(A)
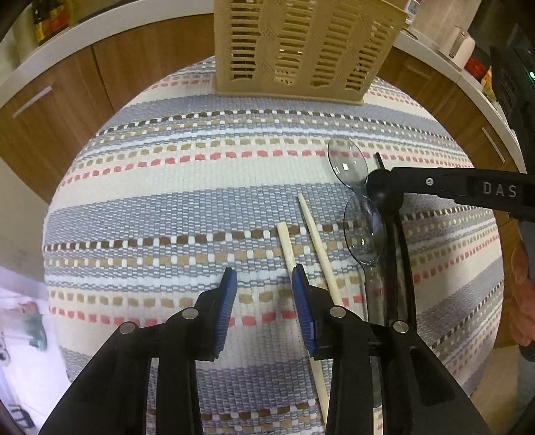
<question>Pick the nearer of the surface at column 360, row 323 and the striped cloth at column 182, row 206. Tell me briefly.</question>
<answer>Closer: the surface at column 360, row 323</answer>
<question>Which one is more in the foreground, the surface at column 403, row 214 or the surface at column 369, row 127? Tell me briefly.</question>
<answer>The surface at column 403, row 214.</answer>
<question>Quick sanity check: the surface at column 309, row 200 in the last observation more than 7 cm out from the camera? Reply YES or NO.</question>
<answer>YES</answer>
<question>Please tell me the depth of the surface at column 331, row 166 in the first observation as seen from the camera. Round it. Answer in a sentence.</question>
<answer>It's roughly 18 cm from the lens.</answer>
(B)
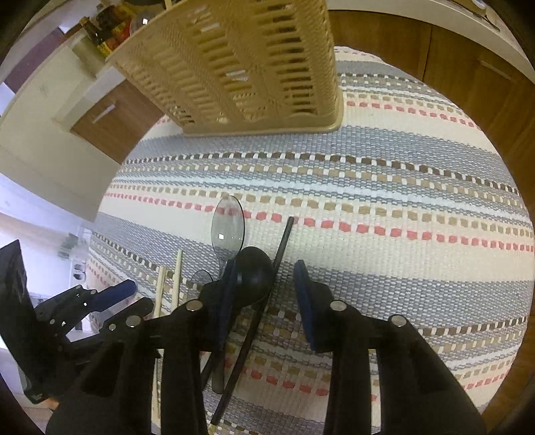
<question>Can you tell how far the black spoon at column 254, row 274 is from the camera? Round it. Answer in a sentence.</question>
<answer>Its depth is about 13 cm.</answer>
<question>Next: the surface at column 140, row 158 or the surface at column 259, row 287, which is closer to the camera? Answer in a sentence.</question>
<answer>That's the surface at column 259, row 287.</answer>
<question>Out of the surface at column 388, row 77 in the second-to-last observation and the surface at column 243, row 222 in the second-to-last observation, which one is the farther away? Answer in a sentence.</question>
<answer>The farther one is the surface at column 388, row 77 in the second-to-last observation.</answer>
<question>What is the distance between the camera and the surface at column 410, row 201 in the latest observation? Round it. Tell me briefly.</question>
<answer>Roughly 13 cm.</answer>
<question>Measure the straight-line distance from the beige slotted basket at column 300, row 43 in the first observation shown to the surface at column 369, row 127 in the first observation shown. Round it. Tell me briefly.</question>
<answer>About 12 cm apart.</answer>
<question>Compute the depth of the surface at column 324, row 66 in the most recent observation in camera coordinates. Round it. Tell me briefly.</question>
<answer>Estimated at 11 cm.</answer>
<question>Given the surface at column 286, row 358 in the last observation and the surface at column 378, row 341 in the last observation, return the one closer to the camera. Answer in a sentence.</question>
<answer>It's the surface at column 378, row 341 in the last observation.</answer>
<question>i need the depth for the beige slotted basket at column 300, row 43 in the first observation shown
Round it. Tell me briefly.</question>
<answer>Maybe 15 cm.</answer>
